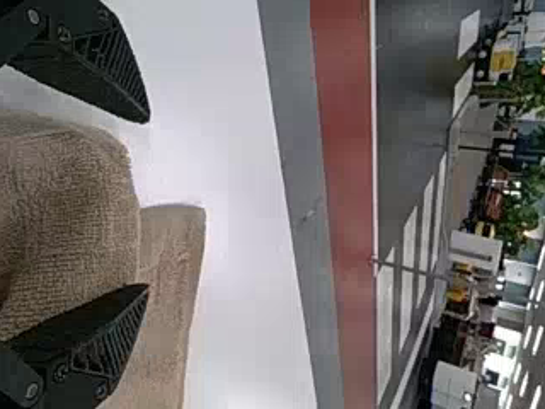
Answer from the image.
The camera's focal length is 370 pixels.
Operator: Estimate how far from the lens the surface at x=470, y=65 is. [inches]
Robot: 265.7 in
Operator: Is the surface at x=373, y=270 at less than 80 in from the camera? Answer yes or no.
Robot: no
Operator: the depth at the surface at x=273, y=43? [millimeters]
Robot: 1644 mm
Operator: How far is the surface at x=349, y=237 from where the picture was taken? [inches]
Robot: 113.9 in
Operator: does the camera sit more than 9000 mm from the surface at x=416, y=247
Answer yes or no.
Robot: no
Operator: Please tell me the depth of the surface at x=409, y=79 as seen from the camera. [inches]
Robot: 139.8 in
